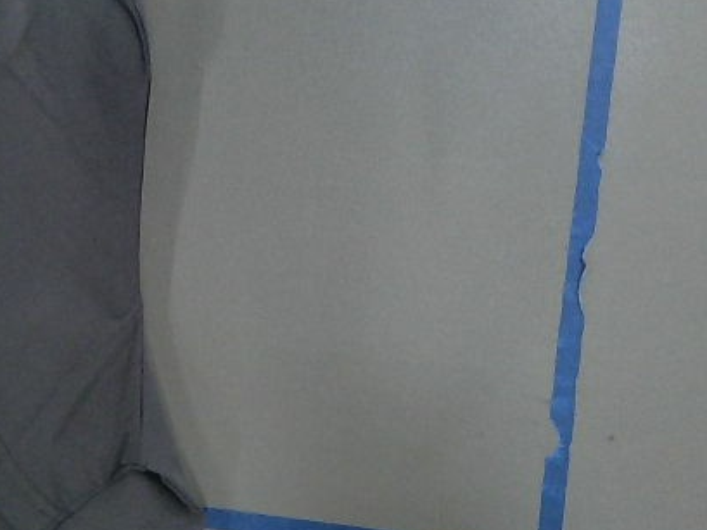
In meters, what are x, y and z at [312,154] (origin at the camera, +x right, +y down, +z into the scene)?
(-0.018, -0.049, 0.353)

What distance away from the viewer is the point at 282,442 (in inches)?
13.76

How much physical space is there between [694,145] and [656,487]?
5.68 inches

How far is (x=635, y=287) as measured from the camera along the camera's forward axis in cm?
34.1

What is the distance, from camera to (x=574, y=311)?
34.2cm

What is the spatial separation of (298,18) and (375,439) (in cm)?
18.9

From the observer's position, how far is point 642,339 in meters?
0.34

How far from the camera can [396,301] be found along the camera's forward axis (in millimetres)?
348

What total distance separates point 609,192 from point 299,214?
0.13 m

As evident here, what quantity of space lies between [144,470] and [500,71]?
0.23 m

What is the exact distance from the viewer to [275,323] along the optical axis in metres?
0.35

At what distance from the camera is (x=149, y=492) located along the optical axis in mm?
349

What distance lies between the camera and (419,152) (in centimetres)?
35.0

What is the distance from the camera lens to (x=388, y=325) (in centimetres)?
34.8

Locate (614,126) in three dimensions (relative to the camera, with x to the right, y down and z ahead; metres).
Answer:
(0.110, -0.058, 0.343)

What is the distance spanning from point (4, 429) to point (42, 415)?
1.8cm

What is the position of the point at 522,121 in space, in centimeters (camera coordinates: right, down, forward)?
(7.2, -6.1, 34.7)

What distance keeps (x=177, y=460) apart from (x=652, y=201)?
9.22 inches
